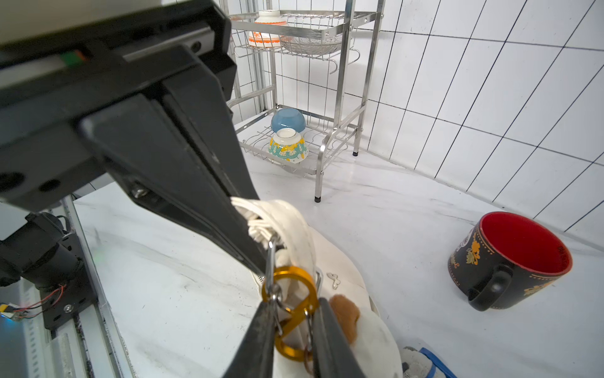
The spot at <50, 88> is 363 millimetres above the counter.
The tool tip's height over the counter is 279 millimetres.
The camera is 381 millimetres above the counter.
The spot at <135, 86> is 360 millimetres above the counter.
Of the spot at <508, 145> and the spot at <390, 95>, the spot at <390, 95> is higher.
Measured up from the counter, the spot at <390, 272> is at 0 millimetres.
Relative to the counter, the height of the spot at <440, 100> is 169 millimetres.
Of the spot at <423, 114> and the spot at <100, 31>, the spot at <423, 114> is lower.
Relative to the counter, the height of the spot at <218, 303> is 0 millimetres.
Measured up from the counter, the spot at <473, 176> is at 28 millimetres.
